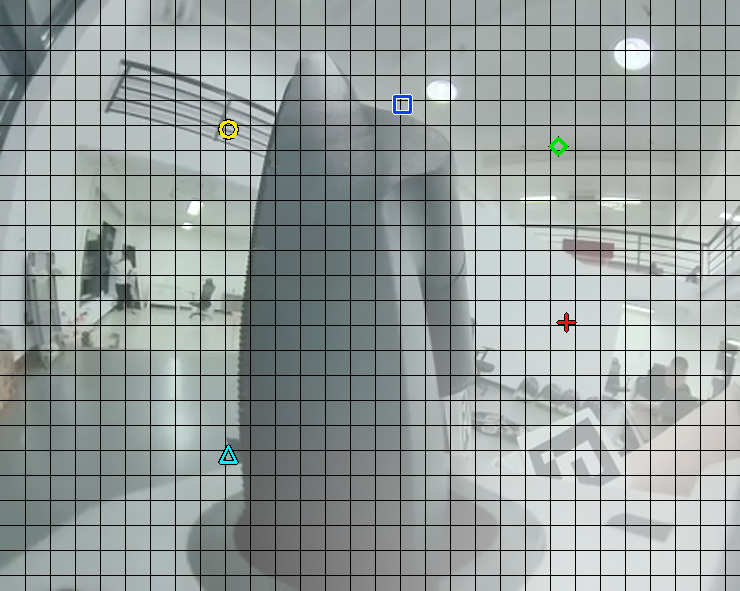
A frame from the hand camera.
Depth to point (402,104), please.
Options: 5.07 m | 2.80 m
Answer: 5.07 m
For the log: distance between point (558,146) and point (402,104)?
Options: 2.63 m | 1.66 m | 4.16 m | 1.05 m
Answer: 4.16 m
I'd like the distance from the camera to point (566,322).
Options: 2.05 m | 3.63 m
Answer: 3.63 m
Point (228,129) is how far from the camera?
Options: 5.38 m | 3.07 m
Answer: 3.07 m
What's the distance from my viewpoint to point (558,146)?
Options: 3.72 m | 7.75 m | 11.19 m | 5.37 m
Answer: 5.37 m
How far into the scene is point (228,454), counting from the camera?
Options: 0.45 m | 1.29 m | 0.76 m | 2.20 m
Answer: 1.29 m
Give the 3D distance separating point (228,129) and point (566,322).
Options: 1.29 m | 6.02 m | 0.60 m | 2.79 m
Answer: 6.02 m
